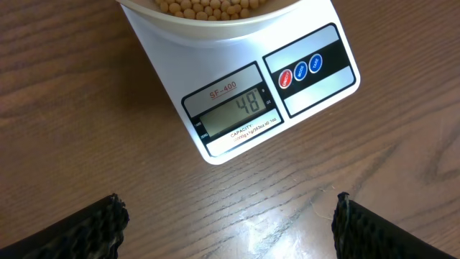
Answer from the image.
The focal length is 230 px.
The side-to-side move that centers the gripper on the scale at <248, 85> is 1.4cm right.
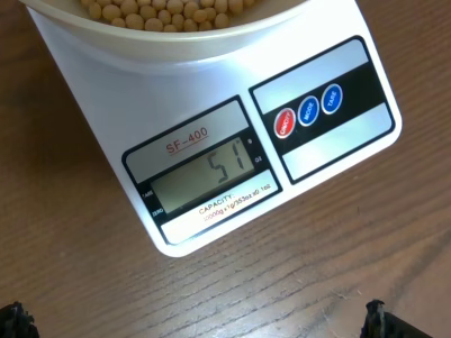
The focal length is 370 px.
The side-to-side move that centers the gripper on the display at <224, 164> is 1.3cm right.
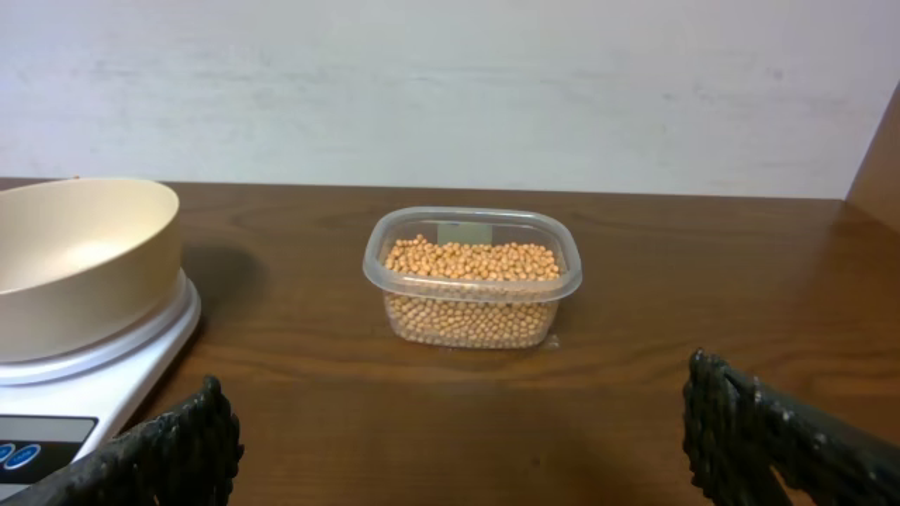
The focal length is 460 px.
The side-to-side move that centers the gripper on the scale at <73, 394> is 23.1cm left.
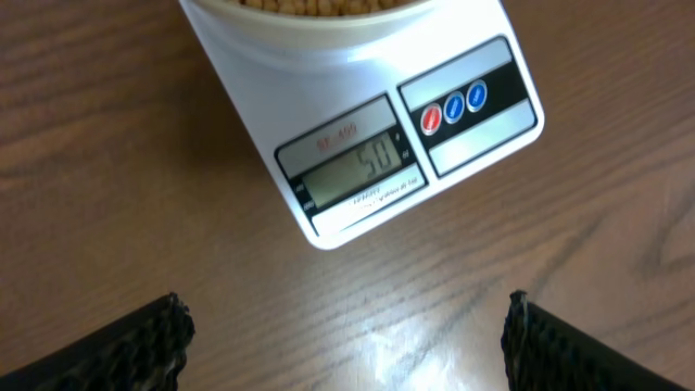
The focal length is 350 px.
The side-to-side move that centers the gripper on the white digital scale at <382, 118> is 1.8cm right.
